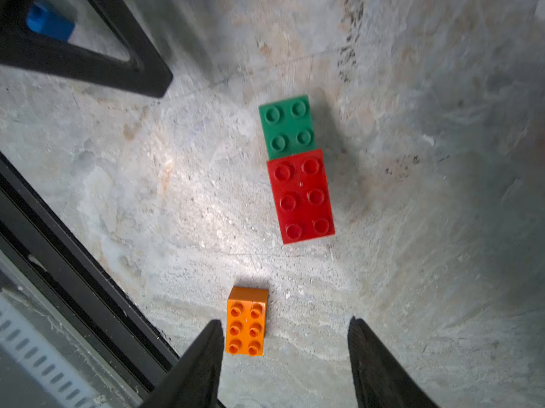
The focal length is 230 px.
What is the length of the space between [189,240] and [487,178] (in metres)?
0.252

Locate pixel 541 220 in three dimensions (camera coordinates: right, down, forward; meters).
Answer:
(0.225, 0.013, 0.185)

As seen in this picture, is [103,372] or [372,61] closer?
[372,61]

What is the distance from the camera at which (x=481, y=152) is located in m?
0.177

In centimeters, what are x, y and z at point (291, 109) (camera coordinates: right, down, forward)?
(1.2, -5.4, 13.9)

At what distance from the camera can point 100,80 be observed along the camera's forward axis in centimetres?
11.0

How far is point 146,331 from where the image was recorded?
8.65 inches

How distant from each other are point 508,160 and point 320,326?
20.3 centimetres

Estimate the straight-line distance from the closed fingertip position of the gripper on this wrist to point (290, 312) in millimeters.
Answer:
124

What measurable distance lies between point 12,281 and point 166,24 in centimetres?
24.5

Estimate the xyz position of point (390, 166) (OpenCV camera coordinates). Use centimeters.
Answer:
(9.5, -2.9, 18.2)

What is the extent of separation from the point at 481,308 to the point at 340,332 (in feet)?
0.418

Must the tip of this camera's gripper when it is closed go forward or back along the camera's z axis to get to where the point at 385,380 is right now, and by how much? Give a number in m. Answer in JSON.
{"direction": "back", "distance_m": 0.029}

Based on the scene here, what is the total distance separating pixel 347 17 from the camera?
0.539ft

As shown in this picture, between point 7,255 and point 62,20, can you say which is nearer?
point 62,20

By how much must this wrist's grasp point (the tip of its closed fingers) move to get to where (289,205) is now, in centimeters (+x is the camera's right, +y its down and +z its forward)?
(0.7, -4.9, 3.6)

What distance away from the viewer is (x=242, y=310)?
7.52 inches

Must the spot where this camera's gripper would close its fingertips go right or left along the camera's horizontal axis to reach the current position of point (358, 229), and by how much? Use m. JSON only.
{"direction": "right", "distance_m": 0.070}

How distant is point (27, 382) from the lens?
0.764 feet

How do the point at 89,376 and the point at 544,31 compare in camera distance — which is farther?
the point at 89,376

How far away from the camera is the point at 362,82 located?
0.172m

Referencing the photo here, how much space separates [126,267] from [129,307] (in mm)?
36

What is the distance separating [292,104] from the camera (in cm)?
13.9

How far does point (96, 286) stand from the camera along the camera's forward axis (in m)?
0.214

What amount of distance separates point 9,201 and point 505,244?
0.423 m
